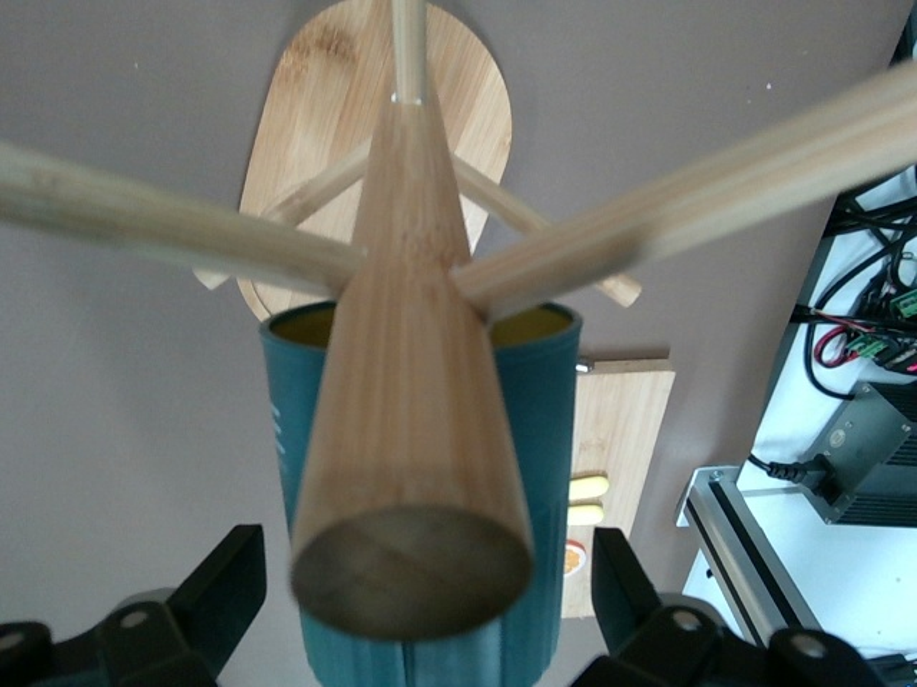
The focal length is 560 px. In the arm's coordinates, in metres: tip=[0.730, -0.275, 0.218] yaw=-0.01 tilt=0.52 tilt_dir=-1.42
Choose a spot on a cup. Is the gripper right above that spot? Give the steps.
Cup: at (539, 430)
Going straight down, the gripper lands at: (411, 250)
Error right in the image ≈ 0.023 m
Error up in the image ≈ 0.072 m (measured parallel to the ground, though from here the point appears below the landing spot)
Image right, in the arm's axes = (cos(yaw), sin(yaw)) = (cos(-0.01), sin(-0.01)) = (1.000, -0.010)
Image up, in the arm's axes = (-sin(yaw), cos(yaw)) = (0.010, 1.000)
Move = error right · image right + error up · image up = 0.023 · (1.000, -0.010) + 0.072 · (0.010, 1.000) = (0.024, 0.072) m
Goal = tip + move = (0.730, -0.275) + (0.024, 0.072) = (0.754, -0.203) m
Length of the move = √(0.024² + 0.072²) = 0.076 m
Lined up (within 0.02 m)? 0.076 ≥ 0.02, so no
